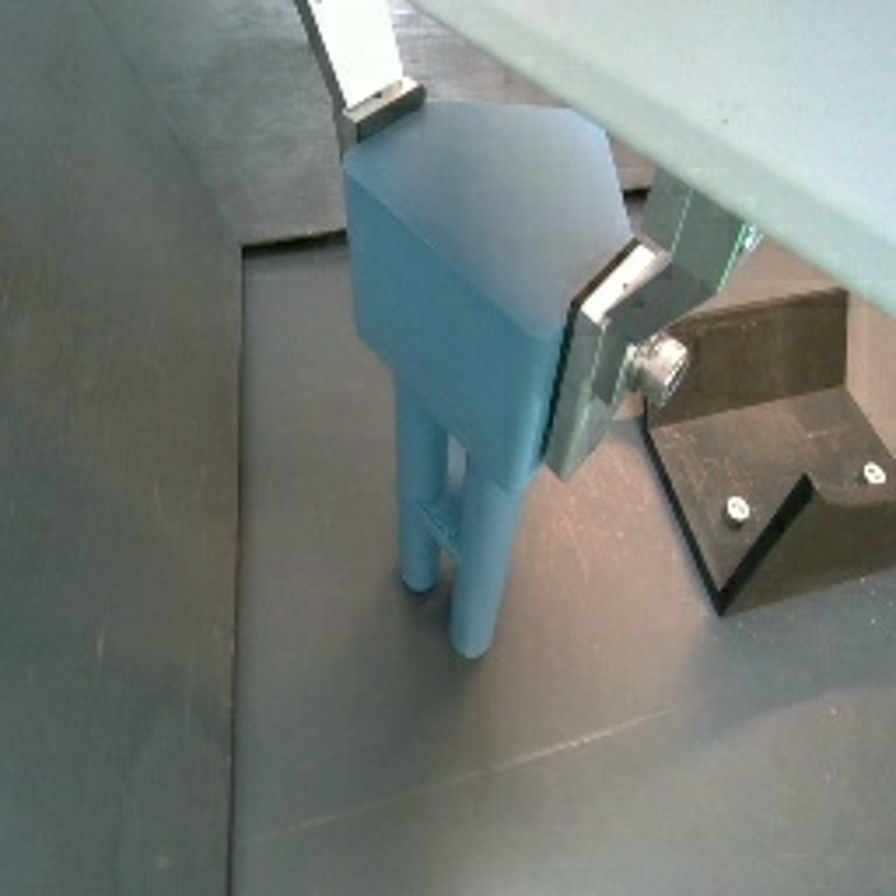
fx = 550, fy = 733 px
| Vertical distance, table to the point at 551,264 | 0.140 meters. |
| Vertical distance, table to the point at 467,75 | 0.054 meters. |
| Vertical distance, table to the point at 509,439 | 0.112 meters. |
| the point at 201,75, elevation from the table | 0.062 meters. |
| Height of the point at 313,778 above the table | 0.000 meters. |
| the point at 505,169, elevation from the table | 0.144 meters. |
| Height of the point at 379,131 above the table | 0.150 meters. |
